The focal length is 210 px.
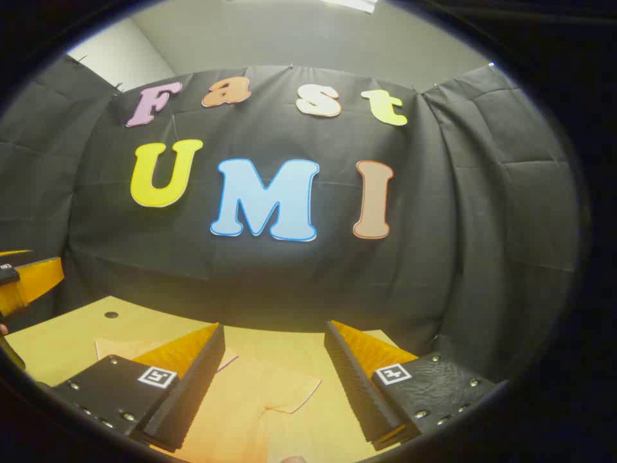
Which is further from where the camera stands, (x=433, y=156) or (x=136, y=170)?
(x=433, y=156)

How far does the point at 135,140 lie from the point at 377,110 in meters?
1.101

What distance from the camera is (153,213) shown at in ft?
1.891

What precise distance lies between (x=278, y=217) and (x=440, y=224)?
638 mm

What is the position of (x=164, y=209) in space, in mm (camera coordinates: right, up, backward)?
(-500, 95, -587)

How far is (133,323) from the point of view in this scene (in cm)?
40.1

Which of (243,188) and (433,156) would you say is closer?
(243,188)

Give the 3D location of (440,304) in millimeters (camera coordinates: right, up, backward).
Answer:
(574, -331, -678)

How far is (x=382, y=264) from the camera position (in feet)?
2.244

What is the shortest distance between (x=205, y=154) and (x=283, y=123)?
0.324m

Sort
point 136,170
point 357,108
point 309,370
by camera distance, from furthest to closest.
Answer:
point 357,108 > point 136,170 > point 309,370

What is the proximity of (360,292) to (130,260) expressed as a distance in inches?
33.80

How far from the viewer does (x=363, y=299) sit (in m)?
0.674

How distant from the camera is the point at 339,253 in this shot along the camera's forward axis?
26.17 inches

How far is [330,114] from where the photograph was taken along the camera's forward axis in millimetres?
711

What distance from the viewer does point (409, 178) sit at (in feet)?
2.330

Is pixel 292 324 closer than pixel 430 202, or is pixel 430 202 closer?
pixel 292 324

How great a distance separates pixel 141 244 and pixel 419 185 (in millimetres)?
1084

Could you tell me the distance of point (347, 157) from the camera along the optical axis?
0.691 m

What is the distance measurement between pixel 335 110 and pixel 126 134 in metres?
0.978

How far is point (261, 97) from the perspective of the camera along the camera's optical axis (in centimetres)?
68.5

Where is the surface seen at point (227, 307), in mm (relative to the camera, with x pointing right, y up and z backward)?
(-261, -290, -602)

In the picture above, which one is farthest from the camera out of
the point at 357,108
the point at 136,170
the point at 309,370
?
the point at 357,108
